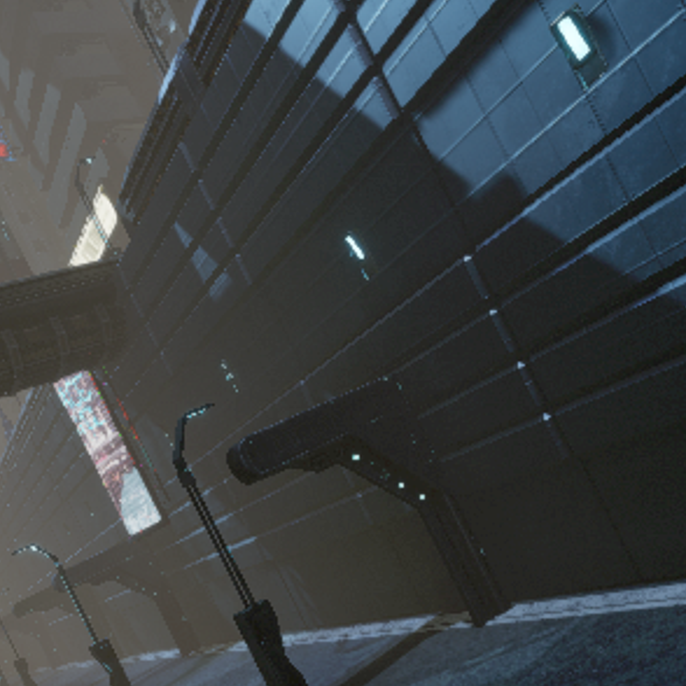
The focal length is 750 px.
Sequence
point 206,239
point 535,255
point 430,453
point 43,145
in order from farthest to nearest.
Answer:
point 43,145, point 206,239, point 430,453, point 535,255

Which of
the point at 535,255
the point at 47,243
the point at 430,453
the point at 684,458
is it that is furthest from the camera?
the point at 47,243

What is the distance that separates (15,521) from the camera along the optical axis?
153 ft

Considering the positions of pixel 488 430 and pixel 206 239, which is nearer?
pixel 488 430

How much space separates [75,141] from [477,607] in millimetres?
45285

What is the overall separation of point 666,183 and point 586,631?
6287mm

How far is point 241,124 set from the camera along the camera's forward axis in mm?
15608

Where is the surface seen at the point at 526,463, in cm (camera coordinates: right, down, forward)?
(306, 206, 1213)

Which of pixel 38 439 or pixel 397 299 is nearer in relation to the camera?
pixel 397 299

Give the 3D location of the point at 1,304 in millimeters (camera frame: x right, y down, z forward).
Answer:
(-9235, -863, 21090)

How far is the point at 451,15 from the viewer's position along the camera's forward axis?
36.1 feet

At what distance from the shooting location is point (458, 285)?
12.3m

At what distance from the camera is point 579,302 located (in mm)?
10540

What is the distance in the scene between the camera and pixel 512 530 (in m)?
13.1

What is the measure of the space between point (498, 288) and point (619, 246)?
2.19 meters

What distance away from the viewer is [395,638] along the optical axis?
50.0ft

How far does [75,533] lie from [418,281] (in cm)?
3001

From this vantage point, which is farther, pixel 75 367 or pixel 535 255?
pixel 75 367

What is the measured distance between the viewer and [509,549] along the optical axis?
1330 centimetres

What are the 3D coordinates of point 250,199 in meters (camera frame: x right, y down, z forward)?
(-1.87, -2.82, 16.12)

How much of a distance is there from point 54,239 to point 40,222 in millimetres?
1893

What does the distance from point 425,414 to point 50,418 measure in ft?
78.6

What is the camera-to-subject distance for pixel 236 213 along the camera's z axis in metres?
16.7
